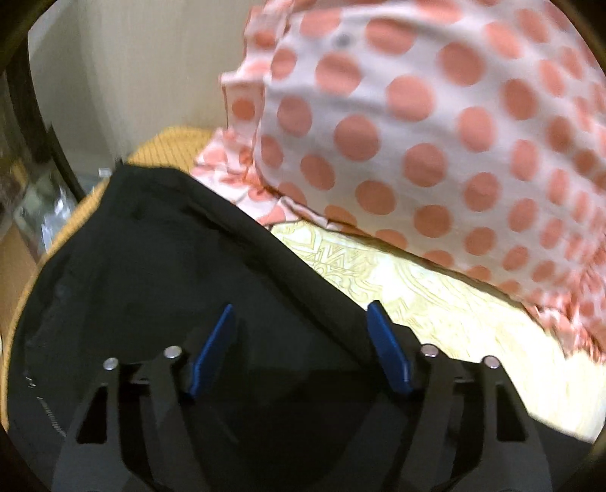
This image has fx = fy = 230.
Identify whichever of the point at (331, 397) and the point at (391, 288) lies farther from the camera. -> The point at (391, 288).
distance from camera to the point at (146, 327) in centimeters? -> 12.1 centimeters.
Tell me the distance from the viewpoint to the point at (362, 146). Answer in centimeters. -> 12.8 centimeters.
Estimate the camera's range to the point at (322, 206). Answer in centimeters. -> 17.7 centimeters.
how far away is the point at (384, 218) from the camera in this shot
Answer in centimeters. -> 15.6 centimeters.
